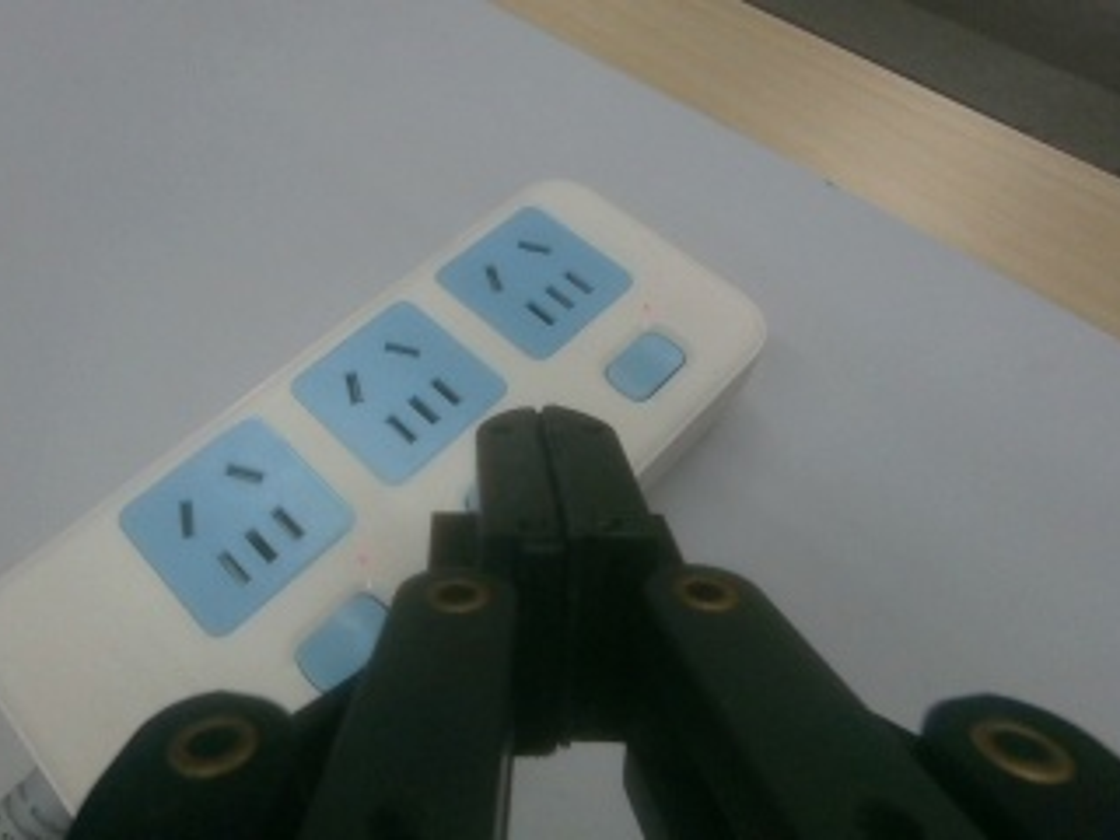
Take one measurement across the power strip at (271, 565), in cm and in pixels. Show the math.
Actual span ~ 16.5 cm
Edges: (30, 742), (691, 259)
Apparent span = sqrt((691 - 30)**2 + (742 - 259)**2) = 819 px
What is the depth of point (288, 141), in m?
0.237
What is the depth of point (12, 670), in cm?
13.1
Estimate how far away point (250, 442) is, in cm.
15.3
